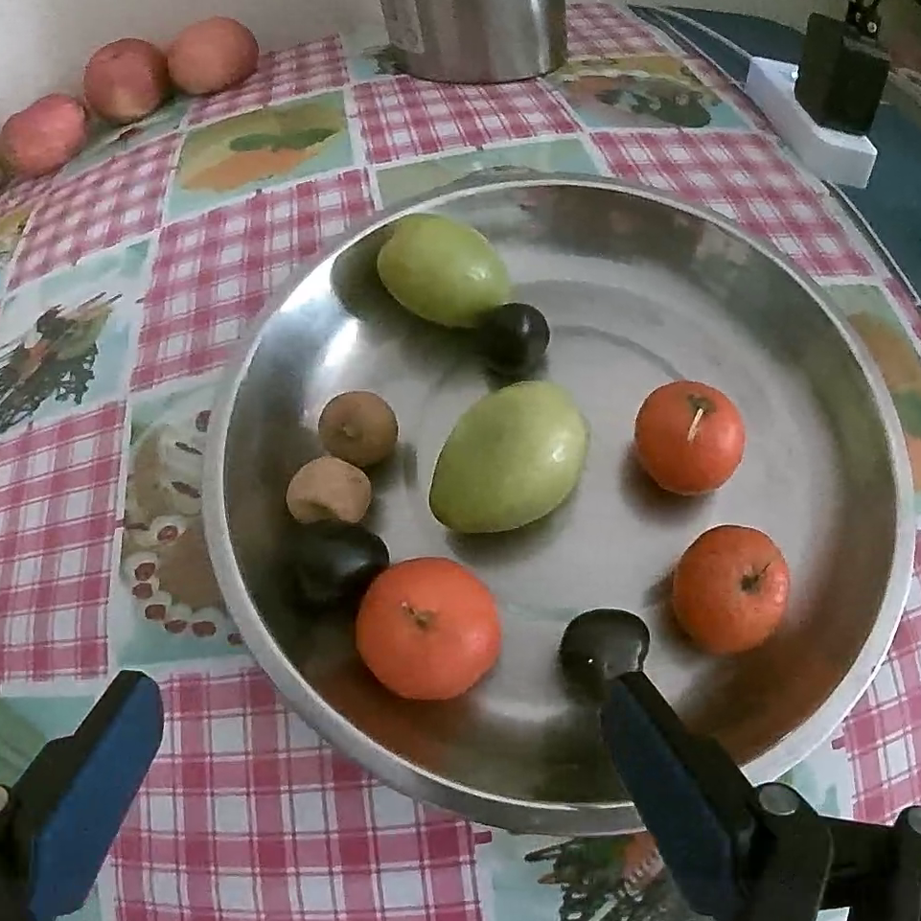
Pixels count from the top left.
[request] If the image is rotated 180 degrees, which side of the white power strip does the central green fruit at (x=511, y=461) end up on: right or left?
[A] left
[B] right
[reply] [B]
[request] Looking at this photo, which side of the central green fruit at (x=511, y=461) holds the white power strip, right or left?
[A] left
[B] right
[reply] [B]
[request] If you convert top-origin pixel y to y-up coordinates using y' = height - y, which has the larger y', the white power strip or the central green fruit at (x=511, y=461)?
[A] the white power strip
[B] the central green fruit
[reply] [A]
[request] Sorting by position in the frame with the lowest in the image listed first, which of the central green fruit at (x=511, y=461) or the white power strip comes first?
[A] the central green fruit
[B] the white power strip
[reply] [A]
